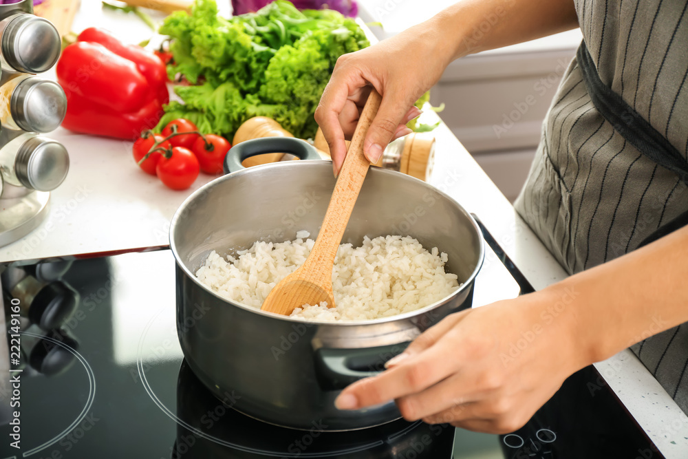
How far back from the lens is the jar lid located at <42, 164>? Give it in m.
0.770 metres.
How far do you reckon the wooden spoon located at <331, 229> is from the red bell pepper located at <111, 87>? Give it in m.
0.389 metres.
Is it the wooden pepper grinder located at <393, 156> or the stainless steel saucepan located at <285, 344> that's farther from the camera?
The wooden pepper grinder.
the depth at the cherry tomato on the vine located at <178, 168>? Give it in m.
0.871 metres.
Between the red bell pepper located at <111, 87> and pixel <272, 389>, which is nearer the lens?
Pixel <272, 389>.
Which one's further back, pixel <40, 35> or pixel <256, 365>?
Pixel <40, 35>.
